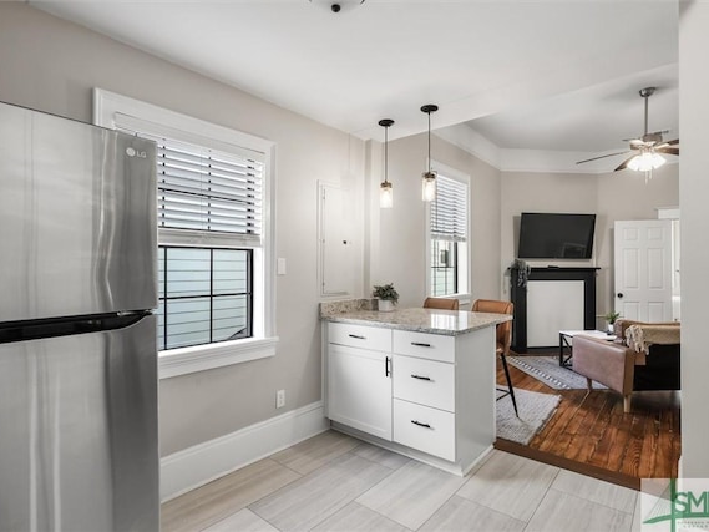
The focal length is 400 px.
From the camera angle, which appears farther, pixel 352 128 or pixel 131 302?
pixel 352 128

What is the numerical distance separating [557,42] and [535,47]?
0.11m

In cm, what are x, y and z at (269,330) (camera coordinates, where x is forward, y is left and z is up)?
(279, 59, -45)

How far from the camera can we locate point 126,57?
2.14 metres

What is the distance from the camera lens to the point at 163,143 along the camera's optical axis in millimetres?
2276

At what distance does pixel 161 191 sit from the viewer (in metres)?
2.25

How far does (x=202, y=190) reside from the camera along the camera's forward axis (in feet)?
8.03

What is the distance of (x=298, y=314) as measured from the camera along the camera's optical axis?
3.00 m

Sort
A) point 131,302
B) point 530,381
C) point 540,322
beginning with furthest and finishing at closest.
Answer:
point 540,322, point 530,381, point 131,302

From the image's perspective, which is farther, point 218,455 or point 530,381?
point 530,381

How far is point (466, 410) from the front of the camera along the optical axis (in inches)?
96.6

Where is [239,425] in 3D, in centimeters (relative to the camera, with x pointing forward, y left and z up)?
(262, 74, -104)

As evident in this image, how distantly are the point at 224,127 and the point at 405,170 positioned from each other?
6.26 ft

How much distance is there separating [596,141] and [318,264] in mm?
4653

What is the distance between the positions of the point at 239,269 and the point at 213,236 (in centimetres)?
37

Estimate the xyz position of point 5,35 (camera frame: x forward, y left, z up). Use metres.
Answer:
(1.76, 1.49, 0.99)

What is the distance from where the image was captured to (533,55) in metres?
2.20

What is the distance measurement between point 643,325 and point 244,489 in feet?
10.7

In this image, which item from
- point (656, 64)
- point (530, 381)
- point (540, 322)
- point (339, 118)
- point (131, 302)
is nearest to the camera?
point (131, 302)

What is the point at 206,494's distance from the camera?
7.52ft

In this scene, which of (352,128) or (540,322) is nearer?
(352,128)

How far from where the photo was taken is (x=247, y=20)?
193cm

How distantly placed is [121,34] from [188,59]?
0.33 metres
